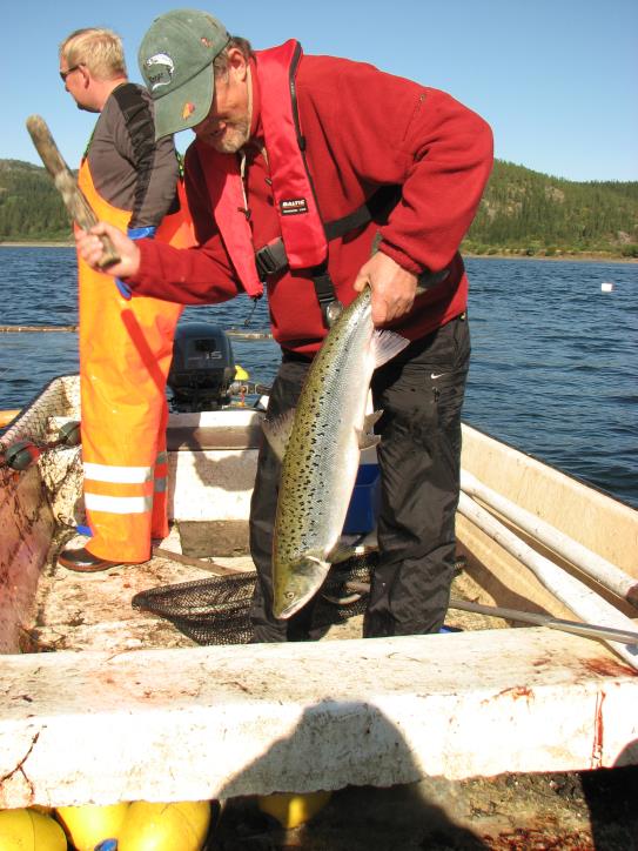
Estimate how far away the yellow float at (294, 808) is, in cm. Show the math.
Edges: (258, 801), (330, 797)
Actual span ≈ 25.0 cm
Apparent span = √((330 − 258)² + (801 − 797)²) = 72 px
Focal length ≈ 780 px
Depth = focal length × actual span ÷ apparent span = 780 × 25.0 ÷ 72 = 270.8 cm
